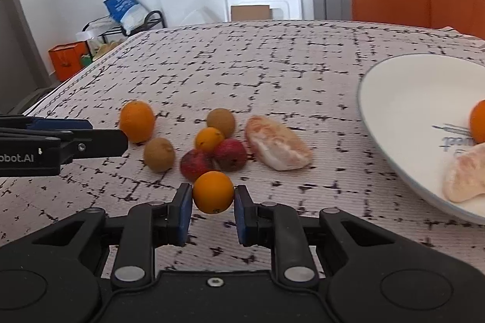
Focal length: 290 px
Q: If the kiwi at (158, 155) were shoved to the left across the picture, would it head toward the edge or the middle?
A: The edge.
Q: If one sentence says the kiwi is not left of centre and another says the kiwi is not right of centre, which sentence is correct, the second or the first?
A: The second.
Q: If a sonar at the camera pinged, whose echo would come back last, the small orange at (212, 191) or the kiwi?
A: The kiwi.
Q: If the small orange at (212, 191) gets picked up only if it is not closer to the camera than the kiwi, does the small orange at (212, 191) get picked up?
A: No.
